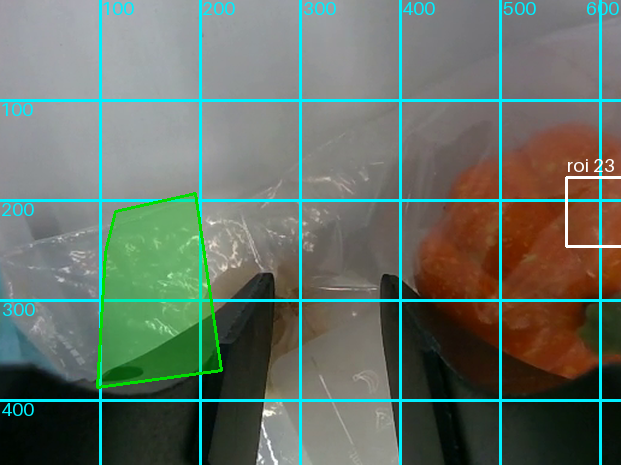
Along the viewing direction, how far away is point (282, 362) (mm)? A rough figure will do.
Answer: approx. 178 mm
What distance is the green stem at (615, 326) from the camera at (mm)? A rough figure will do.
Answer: approx. 99 mm
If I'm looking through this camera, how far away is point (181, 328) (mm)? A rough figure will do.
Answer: approx. 187 mm
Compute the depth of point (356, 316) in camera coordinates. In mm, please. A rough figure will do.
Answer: approx. 167 mm
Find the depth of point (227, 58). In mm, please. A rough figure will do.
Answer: approx. 166 mm
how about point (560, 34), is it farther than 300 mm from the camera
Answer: no
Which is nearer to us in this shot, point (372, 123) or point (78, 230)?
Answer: point (372, 123)
